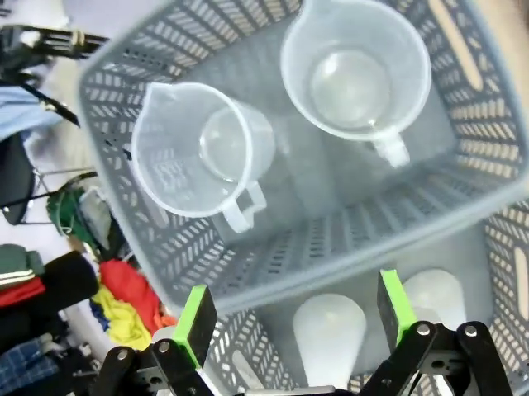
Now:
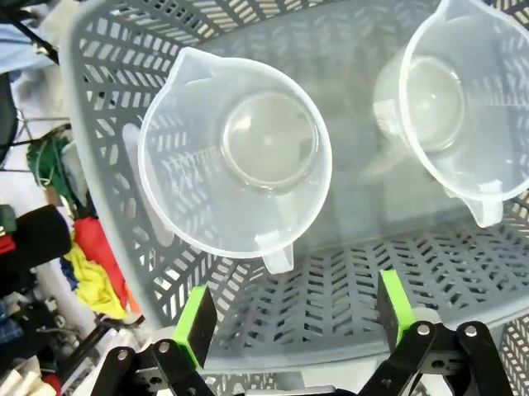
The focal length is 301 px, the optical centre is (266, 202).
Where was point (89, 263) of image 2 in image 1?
[118, 302]
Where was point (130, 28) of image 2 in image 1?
[118, 77]
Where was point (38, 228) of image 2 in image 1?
[65, 271]
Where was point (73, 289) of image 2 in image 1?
[105, 330]
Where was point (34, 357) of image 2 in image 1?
[71, 393]
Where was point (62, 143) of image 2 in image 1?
[79, 193]
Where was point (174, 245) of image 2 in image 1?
[169, 229]
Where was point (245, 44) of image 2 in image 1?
[206, 75]
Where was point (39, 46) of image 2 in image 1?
[47, 104]
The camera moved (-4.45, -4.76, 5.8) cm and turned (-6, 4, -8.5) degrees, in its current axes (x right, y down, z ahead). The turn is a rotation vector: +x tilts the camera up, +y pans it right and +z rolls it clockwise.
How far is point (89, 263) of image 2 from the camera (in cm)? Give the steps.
Same point in image 1: (118, 302)
Lens distortion: too large to triangulate
Depth by eye ~ 116.1 cm
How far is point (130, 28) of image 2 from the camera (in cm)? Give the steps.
Same point in image 1: (118, 77)
Lens distortion: too large to triangulate
Depth by eye ~ 15.7 cm
